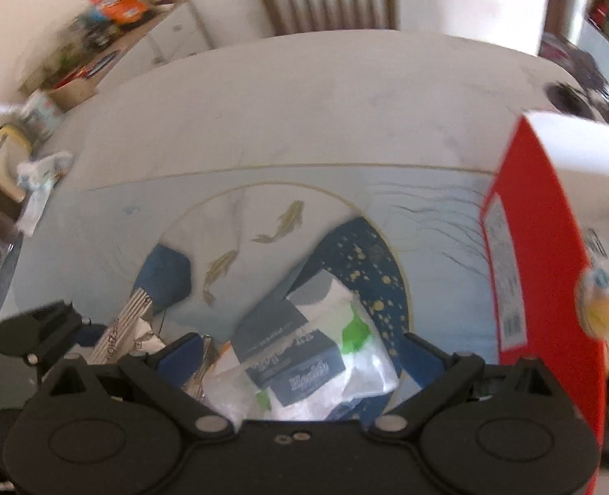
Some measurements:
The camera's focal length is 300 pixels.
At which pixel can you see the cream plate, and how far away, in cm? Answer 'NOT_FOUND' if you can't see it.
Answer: NOT_FOUND
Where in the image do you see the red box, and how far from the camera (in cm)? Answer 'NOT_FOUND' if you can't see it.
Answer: x=533, y=273, 14 cm
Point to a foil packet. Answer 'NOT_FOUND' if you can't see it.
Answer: x=133, y=324
